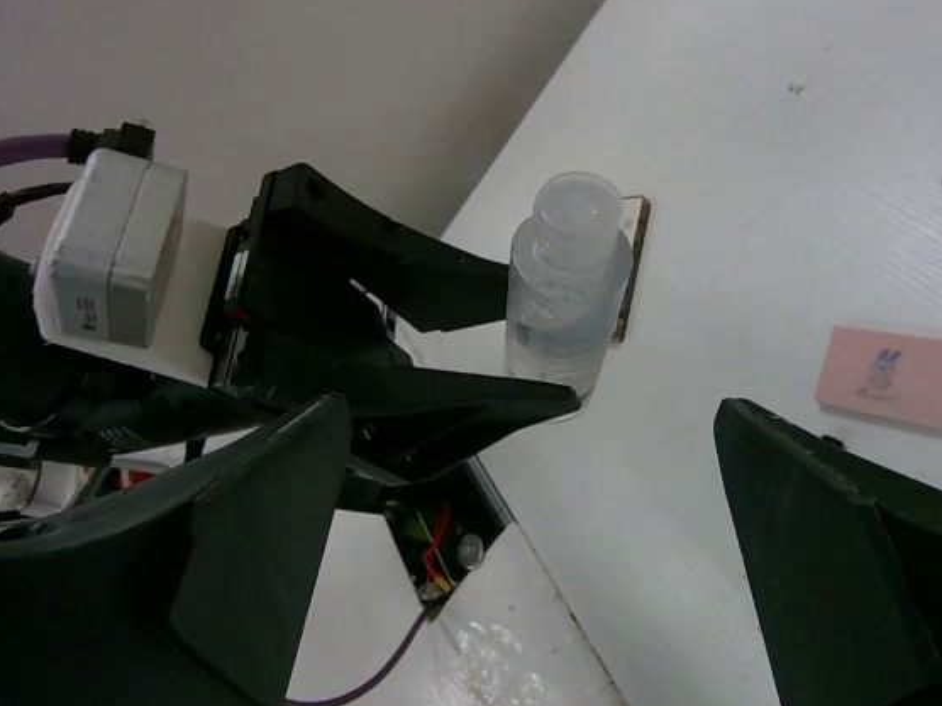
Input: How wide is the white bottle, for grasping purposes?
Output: about 39 millimeters
